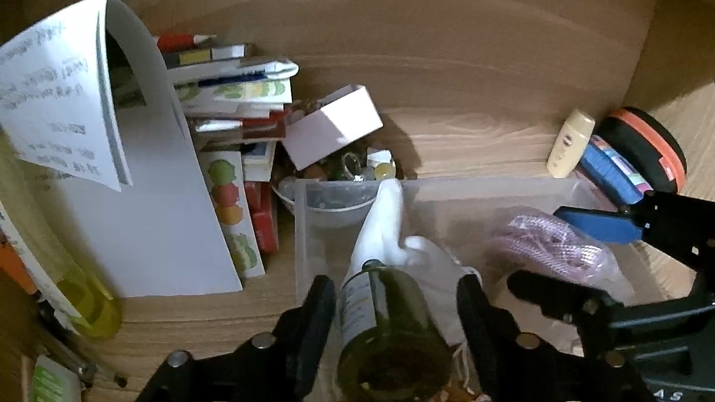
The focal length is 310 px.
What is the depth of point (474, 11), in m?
0.245
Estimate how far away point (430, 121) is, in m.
0.321
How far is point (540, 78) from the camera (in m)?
0.321
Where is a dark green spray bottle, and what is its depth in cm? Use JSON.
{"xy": [392, 336], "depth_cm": 8.6}
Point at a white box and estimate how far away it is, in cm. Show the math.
Pixel: (333, 128)
Edges: (285, 148), (372, 102)
Size in the image = √((372 − 285)² + (148 − 102)²) = 98 px
True size ≈ 7.1 cm
Depth = focal length × true size / size in the image = 310 × 7.1 / 98 = 22.5 cm
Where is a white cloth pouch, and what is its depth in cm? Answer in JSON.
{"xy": [392, 227], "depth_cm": 17.0}
